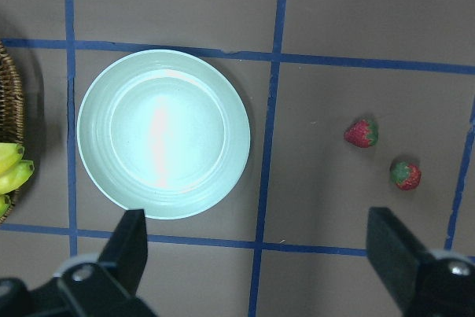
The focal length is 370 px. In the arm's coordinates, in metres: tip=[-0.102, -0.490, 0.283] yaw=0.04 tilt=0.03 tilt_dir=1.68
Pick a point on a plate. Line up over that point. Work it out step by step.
Plate: pixel (163, 124)
Going straight down, the gripper lands at: (245, 121)
Offset right in the picture: about -0.097 m
Offset up in the picture: about -0.005 m
Picture right, in the arm's axes = (cos(yaw), sin(yaw)) = (cos(0.04), sin(0.04)) = (0.999, 0.040)
Picture up, in the arm's axes = (-sin(yaw), cos(yaw)) = (-0.040, 0.999)
Move = offset right * picture right + offset up * picture up = -0.097 * (0.999, 0.040) + (-0.005) * (-0.040, 0.999) = (-0.097, -0.009) m
Target = tip + move = (-0.102, -0.490) + (-0.097, -0.009) = (-0.199, -0.499) m
Distance to move = sqrt((-0.097)^2 + (-0.009)^2) = 0.097 m
Lined up already (within 0.02 m)? 0.097 >= 0.02, so no
